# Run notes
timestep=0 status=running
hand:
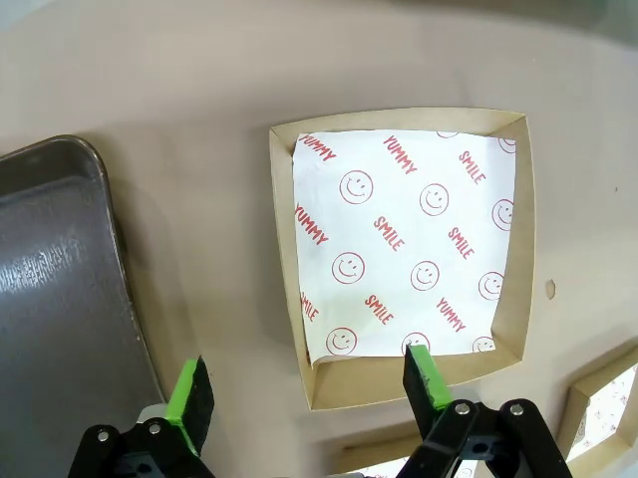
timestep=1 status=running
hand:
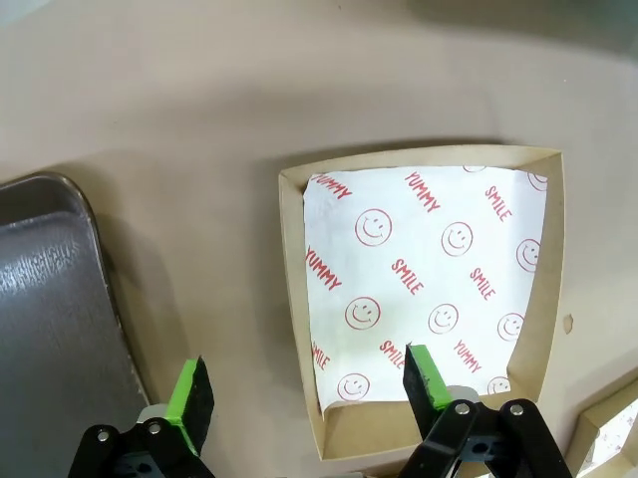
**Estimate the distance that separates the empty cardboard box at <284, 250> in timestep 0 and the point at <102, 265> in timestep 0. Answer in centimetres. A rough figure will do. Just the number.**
10

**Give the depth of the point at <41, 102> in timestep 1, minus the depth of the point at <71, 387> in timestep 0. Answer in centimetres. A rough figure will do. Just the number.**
-5

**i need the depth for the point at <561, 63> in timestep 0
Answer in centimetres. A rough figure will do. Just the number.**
19

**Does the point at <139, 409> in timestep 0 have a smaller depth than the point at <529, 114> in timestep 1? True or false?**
false

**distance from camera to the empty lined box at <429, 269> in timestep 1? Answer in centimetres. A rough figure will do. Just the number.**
18

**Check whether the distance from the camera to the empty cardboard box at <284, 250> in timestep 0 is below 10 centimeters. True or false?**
false

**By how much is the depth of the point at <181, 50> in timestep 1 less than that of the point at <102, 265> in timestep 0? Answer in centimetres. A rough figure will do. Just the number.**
3

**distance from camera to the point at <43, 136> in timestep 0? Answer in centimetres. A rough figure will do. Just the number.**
17

